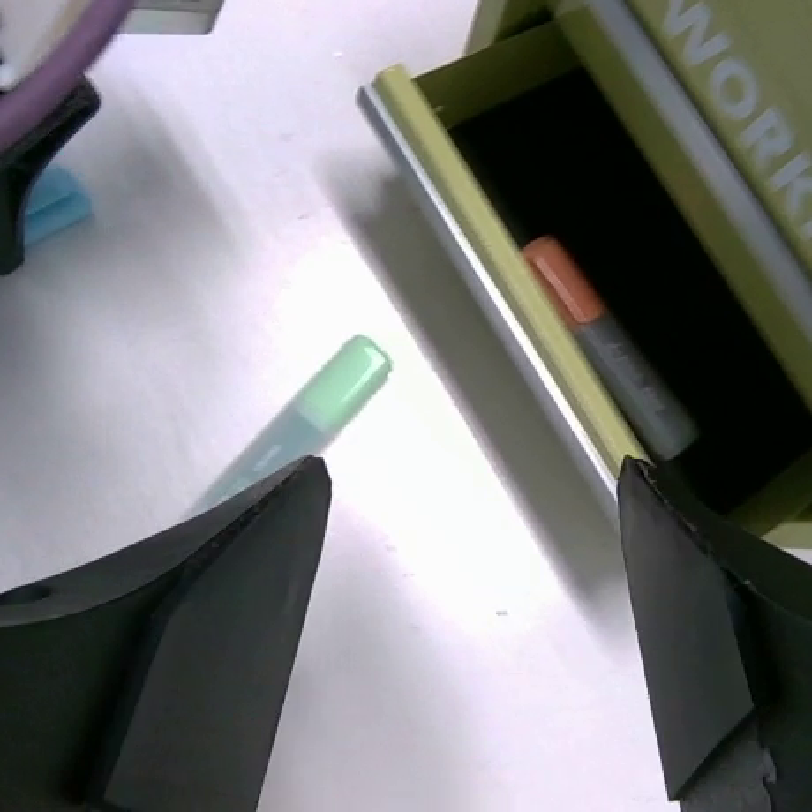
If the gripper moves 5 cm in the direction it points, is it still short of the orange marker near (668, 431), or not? yes
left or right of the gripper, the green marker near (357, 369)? left
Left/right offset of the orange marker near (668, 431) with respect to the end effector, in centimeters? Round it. right 8 cm
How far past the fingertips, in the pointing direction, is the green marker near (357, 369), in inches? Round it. 5 in
